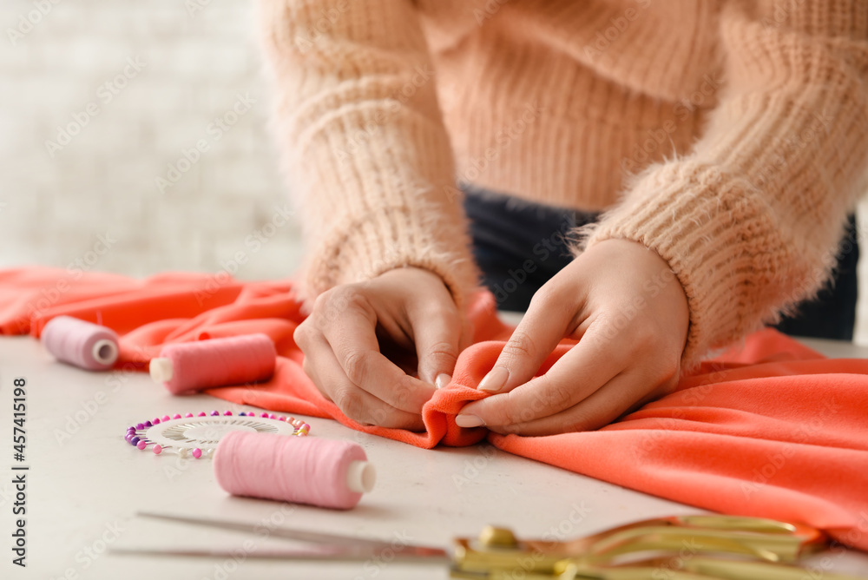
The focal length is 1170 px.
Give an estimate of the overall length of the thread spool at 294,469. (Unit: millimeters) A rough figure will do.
62 mm
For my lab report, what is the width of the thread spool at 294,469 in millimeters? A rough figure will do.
24 mm
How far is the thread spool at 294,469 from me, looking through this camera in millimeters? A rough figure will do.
444 mm
